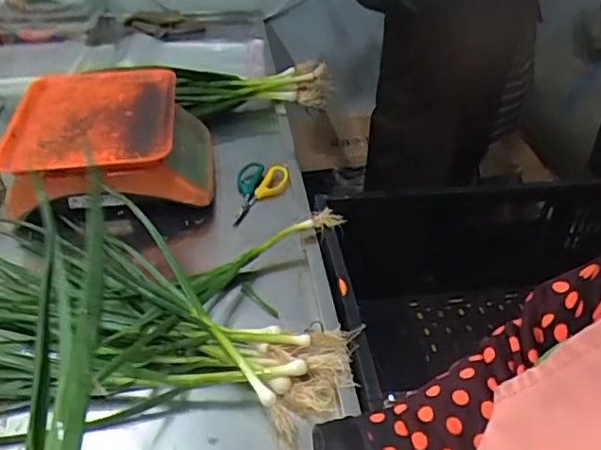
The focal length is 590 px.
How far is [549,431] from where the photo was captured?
0.777 feet

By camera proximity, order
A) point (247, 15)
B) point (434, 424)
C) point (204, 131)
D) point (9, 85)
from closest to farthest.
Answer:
1. point (434, 424)
2. point (204, 131)
3. point (9, 85)
4. point (247, 15)

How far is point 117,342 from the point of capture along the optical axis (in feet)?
2.13

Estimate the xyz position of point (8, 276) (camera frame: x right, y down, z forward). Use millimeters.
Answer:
(-384, 68, 785)

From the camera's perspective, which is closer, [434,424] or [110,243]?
[434,424]

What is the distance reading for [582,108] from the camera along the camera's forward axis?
4.830ft

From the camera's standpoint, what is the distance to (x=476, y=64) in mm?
1231

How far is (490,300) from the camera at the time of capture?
3.333 feet

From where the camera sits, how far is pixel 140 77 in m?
0.96

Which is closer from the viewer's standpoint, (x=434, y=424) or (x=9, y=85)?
(x=434, y=424)

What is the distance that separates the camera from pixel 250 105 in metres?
1.17

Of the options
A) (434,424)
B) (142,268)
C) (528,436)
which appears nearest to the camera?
(528,436)

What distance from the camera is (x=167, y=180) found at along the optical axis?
32.80 inches

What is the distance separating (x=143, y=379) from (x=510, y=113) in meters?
0.89

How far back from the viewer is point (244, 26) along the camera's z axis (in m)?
1.53

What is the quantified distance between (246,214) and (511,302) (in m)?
0.48

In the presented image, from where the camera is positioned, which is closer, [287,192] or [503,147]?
[287,192]

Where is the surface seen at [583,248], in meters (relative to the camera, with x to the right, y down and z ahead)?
(0.483, 0.040, 1.008)

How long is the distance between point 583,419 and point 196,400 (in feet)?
1.67

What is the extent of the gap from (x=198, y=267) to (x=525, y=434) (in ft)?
2.01

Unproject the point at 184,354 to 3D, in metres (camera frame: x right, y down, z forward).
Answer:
(-0.128, 0.142, 0.656)

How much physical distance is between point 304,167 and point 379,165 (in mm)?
425

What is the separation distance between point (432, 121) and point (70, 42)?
814mm
